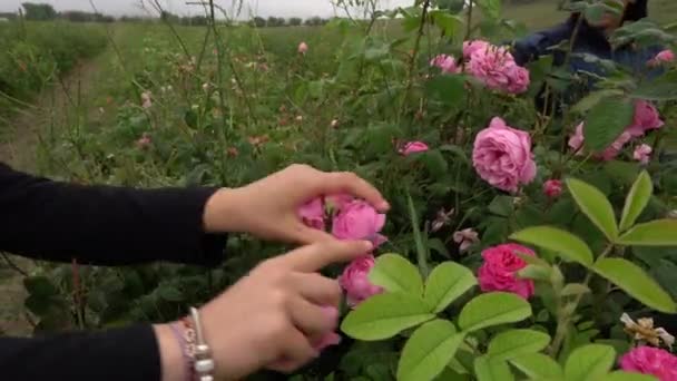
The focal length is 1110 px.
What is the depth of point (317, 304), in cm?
86.6
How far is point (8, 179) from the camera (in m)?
1.166
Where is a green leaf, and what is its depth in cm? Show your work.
Position in the image: (385, 316)
Endpoints: (341, 326), (429, 306)
Size in pixels = √((429 - 341)² + (326 - 306)²) = 90 px
Real size ≈ 6.5 cm
Depth = focal length × real size / size in pixels = 1110 × 6.5 / 90 = 80.2 cm
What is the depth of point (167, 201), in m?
1.138
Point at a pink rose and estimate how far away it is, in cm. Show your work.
Position in the image: (503, 156)
Endpoints: (489, 125), (518, 186)
Size in pixels = √((518 - 489)² + (186 - 125)²) = 68 px
Real size ≈ 7.0 cm
Depth = focal length × real size / size in pixels = 1110 × 7.0 / 68 = 114.3 cm
